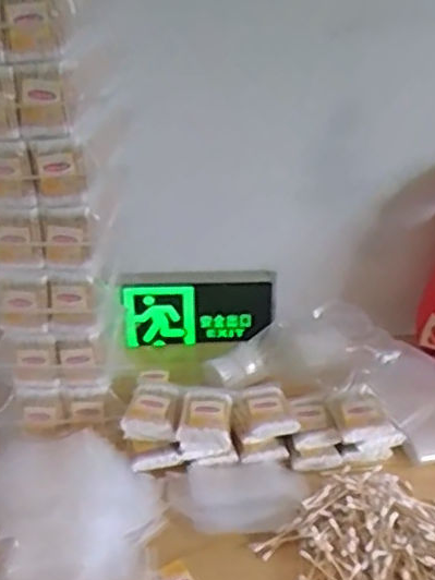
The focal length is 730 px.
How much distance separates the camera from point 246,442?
807 millimetres

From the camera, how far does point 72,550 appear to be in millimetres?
697

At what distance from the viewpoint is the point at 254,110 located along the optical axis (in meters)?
0.96

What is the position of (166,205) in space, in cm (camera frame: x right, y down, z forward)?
(-6.8, -11.1, 96.4)

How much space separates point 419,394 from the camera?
82.6 cm

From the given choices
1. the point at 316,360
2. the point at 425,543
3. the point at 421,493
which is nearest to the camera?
the point at 425,543

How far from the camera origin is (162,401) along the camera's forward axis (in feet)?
2.68

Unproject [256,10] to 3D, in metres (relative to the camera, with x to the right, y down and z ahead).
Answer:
(0.048, -0.347, 0.919)

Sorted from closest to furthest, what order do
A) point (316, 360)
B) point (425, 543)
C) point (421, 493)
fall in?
point (425, 543)
point (421, 493)
point (316, 360)

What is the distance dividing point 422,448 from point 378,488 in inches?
3.45

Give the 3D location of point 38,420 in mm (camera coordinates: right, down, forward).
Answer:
(-210, 153, 852)

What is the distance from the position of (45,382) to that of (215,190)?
0.34 m

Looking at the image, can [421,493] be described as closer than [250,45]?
Yes

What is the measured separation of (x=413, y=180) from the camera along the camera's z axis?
96.0 centimetres

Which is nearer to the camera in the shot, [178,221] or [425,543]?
[425,543]

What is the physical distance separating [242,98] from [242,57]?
50 millimetres

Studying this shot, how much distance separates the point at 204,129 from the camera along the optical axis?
93.8cm

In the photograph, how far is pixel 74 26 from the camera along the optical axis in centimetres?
67.5

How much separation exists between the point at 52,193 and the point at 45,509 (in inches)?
12.63

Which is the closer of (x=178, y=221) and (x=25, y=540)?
(x=25, y=540)

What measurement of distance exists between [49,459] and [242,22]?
0.56 meters

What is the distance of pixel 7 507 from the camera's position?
741 mm

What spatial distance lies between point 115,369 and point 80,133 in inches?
10.63
